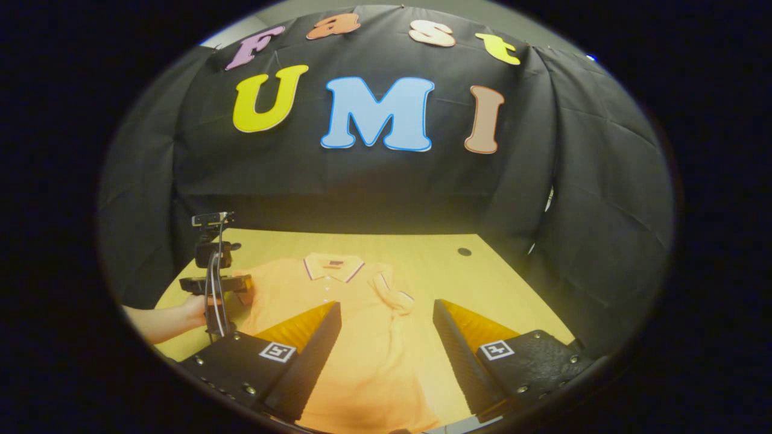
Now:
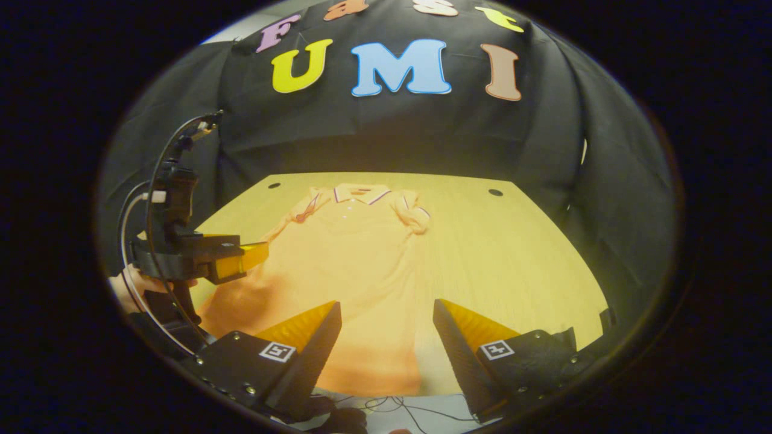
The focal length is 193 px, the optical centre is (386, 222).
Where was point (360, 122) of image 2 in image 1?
[327, 178]
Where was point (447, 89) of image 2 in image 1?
[427, 146]
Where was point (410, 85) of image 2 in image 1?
[387, 139]
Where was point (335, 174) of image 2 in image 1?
[299, 234]
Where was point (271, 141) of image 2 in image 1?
[228, 190]
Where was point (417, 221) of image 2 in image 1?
[401, 305]
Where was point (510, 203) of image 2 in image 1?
[479, 262]
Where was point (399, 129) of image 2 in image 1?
[369, 188]
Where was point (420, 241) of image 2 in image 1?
[405, 322]
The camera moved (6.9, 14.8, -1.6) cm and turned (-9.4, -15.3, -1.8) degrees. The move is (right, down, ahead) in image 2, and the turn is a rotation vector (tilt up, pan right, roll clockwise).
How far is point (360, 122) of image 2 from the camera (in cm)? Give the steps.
Match in image 1: (327, 178)
Lens distortion: too large to triangulate
Depth by eye: about 60.7 cm
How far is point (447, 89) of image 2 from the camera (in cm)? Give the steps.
Match in image 1: (427, 146)
Lens distortion: too large to triangulate
Depth by eye: about 47.5 cm
